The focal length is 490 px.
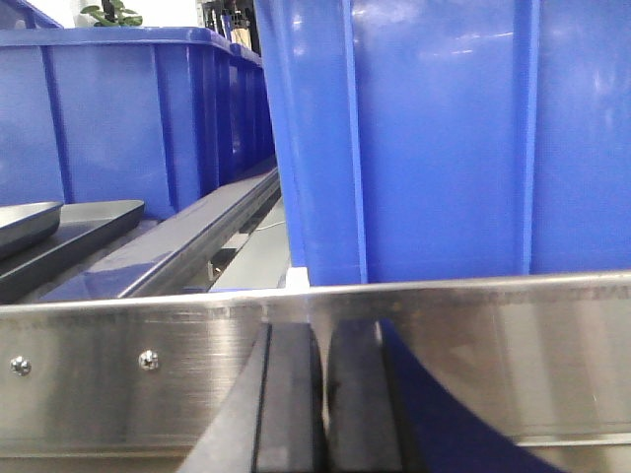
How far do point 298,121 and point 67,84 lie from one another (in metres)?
0.35

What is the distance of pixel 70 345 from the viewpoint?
8.33 inches

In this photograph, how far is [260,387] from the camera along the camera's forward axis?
0.08m

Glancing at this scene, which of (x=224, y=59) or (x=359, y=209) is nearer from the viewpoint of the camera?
(x=359, y=209)

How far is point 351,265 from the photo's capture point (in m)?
0.22

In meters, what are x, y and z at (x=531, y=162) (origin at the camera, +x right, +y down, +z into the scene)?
(0.087, -0.023, 0.196)

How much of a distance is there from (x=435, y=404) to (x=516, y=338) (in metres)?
0.15

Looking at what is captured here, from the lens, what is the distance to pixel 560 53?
0.617 ft

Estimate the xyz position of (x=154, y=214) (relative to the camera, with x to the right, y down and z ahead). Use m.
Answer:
(-0.153, -0.006, 0.464)

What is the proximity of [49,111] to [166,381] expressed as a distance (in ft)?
1.15

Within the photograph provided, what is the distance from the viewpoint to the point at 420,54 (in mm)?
188

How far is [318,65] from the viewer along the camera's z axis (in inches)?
7.29

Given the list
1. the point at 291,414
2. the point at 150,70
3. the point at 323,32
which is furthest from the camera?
the point at 150,70

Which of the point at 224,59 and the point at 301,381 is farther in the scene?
the point at 224,59

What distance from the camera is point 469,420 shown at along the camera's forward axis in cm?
7.3

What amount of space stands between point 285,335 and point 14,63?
0.47 meters

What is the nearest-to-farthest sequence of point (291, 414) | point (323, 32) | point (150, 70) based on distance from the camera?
point (291, 414) → point (323, 32) → point (150, 70)

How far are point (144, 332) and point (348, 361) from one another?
0.15 meters

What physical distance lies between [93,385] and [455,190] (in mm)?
176

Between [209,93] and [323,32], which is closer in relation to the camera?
[323,32]

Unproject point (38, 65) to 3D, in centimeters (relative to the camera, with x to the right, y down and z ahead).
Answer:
(-25.0, -14.1, 44.4)

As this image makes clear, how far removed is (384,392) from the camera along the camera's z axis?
81mm

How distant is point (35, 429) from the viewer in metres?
0.21
